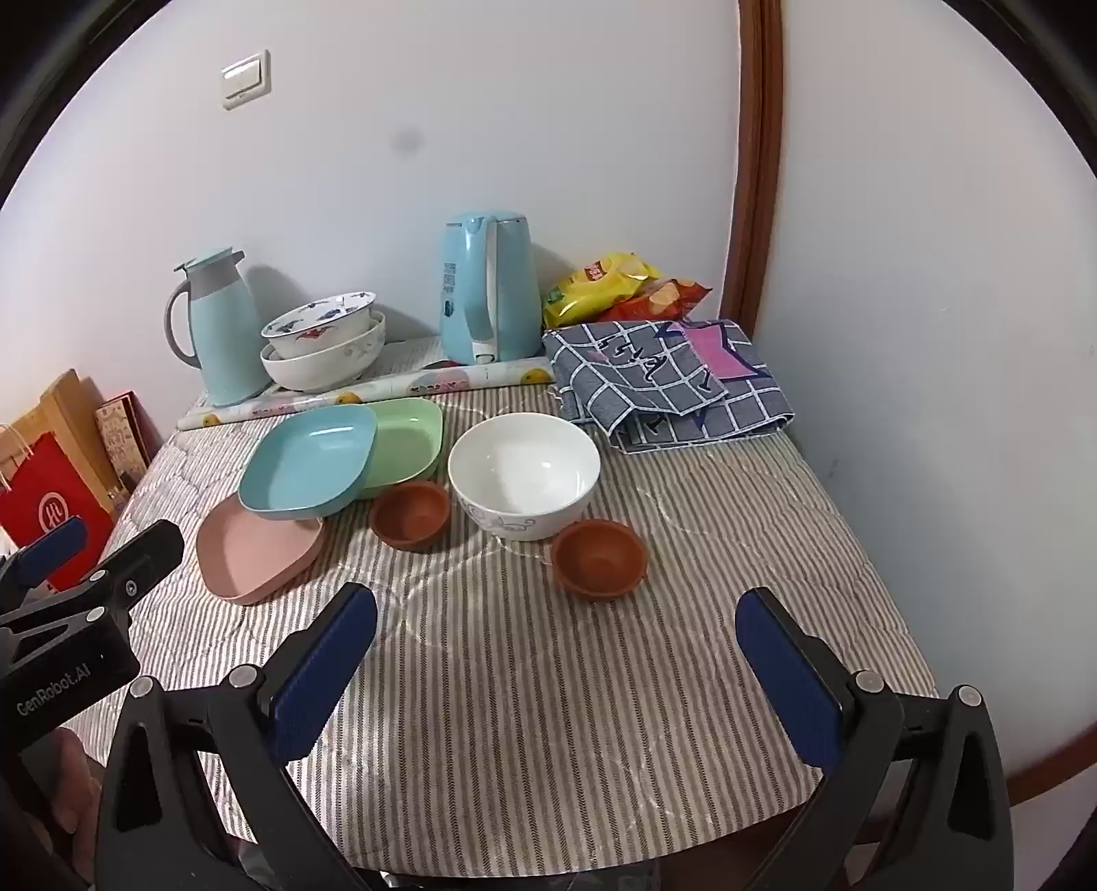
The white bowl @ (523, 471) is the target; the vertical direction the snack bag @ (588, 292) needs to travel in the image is down.
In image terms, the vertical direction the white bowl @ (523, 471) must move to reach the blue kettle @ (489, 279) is up.
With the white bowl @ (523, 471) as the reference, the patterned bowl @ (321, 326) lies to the left in the picture.
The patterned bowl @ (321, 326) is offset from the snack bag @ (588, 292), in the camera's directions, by 0.339 m to the left, 0.071 m down and 0.111 m back.
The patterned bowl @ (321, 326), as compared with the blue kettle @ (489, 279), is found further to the left in the image.
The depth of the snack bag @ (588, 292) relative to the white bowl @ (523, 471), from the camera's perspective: farther.
